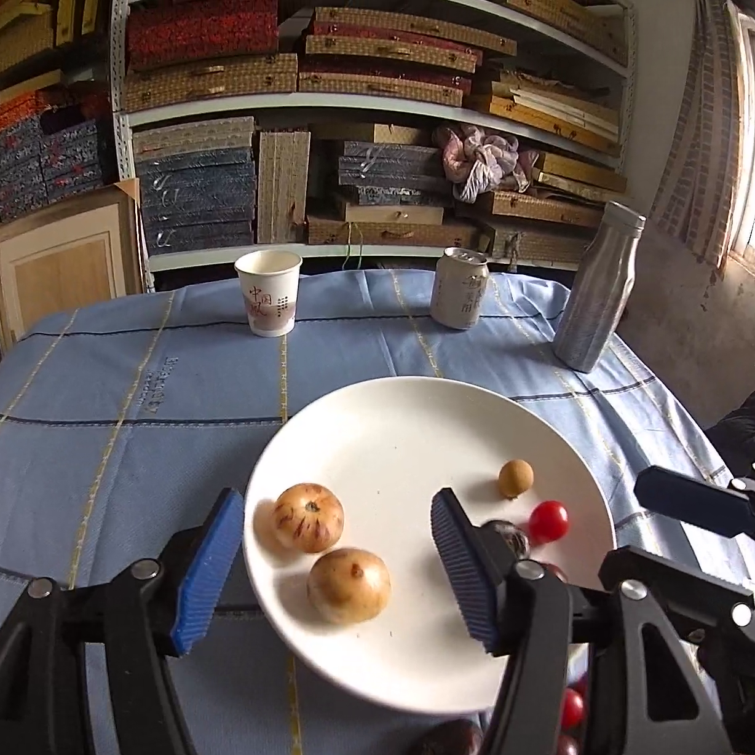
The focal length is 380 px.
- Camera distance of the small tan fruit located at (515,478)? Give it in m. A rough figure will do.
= 0.25
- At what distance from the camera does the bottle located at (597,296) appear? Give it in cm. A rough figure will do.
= 35
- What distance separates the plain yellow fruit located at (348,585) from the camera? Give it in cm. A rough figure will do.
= 18
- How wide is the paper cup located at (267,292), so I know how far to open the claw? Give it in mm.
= 60
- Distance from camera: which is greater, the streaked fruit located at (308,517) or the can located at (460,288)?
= can
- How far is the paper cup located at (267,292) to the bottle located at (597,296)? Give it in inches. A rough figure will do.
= 15
